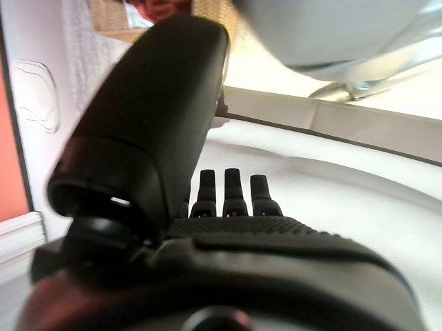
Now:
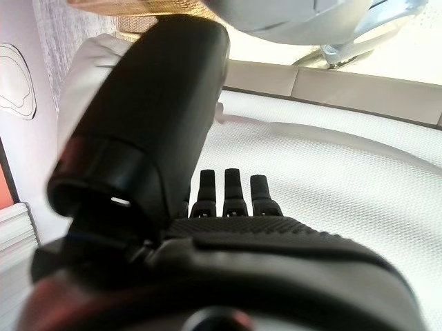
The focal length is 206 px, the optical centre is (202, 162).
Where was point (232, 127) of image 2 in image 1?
[249, 160]
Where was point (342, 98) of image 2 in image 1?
[366, 134]
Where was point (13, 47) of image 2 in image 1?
[43, 66]
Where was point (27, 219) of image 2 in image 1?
[40, 228]
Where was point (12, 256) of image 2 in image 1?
[22, 265]
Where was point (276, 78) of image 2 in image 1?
[295, 111]
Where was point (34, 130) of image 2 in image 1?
[55, 143]
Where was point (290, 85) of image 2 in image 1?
[310, 118]
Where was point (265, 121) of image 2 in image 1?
[284, 155]
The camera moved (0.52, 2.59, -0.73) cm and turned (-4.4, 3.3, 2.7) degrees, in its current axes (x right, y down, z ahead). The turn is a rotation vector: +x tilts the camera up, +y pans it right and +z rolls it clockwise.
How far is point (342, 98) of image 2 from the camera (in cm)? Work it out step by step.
In image 1: (366, 134)
Lens distortion: small
Corrected for the turn = (366, 134) rotated by (4.4, -3.3, -2.7) degrees = (348, 112)
Parallax in y = 112 - 98 = 14 px
Pixels from centre = 112 - 162 = -50 px
Depth = (focal length * move down - pixels from centre * move ahead) / parallax = (206 * 2.59 - (-50) * (-0.73)) / 14 = (533.54 - 36.5) / 14 = 497.04 / 14 = 35.5 cm
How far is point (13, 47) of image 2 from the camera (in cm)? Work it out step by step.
In image 1: (43, 66)
Lens distortion: small
Corrected for the turn = (43, 66) rotated by (4.4, -3.3, -2.7) degrees = (11, 49)
Parallax in x = 11 - 13 = -2 px, too small to triangulate
Depth by eye ~ 148.0 cm
